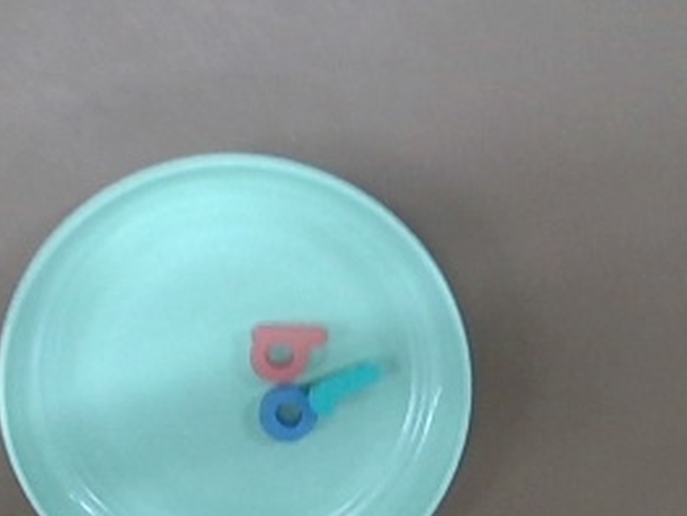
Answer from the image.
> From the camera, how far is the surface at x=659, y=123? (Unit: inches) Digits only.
17.7
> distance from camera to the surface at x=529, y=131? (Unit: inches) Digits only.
17.5
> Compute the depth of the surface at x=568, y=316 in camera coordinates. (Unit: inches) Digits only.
18.0
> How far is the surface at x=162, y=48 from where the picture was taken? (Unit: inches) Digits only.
16.6
